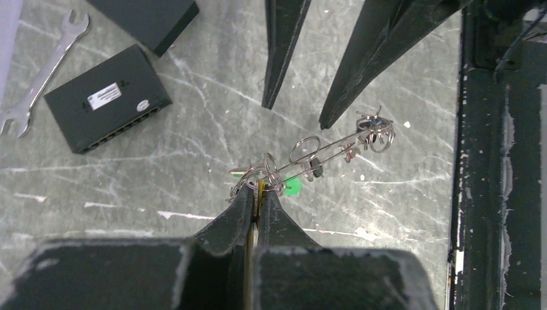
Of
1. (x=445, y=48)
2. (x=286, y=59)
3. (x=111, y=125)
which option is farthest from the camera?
(x=445, y=48)

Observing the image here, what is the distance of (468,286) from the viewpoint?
1.301 feet

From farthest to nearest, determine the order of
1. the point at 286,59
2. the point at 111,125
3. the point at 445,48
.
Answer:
1. the point at 445,48
2. the point at 111,125
3. the point at 286,59

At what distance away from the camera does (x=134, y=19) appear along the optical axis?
1.380 ft

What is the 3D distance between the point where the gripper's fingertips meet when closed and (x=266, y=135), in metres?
0.28

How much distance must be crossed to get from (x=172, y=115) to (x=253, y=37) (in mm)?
177

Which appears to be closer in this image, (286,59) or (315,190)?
(286,59)

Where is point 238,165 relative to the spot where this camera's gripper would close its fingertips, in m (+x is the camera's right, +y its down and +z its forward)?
(-0.045, -0.005, 0.269)

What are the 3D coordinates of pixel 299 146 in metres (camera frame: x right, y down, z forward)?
(0.040, -0.016, 0.419)

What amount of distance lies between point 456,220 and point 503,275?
9.7cm

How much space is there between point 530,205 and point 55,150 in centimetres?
71.8

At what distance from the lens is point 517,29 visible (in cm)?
42.0

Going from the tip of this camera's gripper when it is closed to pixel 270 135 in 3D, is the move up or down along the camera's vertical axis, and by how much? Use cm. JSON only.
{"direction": "up", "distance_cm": 4.9}

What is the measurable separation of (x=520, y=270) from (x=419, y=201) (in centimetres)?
16.8

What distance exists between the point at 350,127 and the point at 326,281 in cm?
40.9

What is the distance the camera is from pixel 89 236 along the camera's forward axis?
1.351ft

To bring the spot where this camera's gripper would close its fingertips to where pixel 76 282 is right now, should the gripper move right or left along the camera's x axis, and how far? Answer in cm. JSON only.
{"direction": "left", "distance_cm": 1.6}

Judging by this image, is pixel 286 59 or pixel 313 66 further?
pixel 313 66

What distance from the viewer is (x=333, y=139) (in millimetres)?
420

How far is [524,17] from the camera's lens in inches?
16.32

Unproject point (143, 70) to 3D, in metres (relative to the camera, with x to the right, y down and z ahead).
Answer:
(-0.191, -0.128, 0.409)

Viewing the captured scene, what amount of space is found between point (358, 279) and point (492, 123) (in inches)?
19.99

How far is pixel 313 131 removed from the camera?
1.383 feet

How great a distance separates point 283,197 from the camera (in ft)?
1.35

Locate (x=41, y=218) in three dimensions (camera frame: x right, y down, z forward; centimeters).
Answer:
(-34.9, 9.3, 41.5)

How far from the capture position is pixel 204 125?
42.5 cm
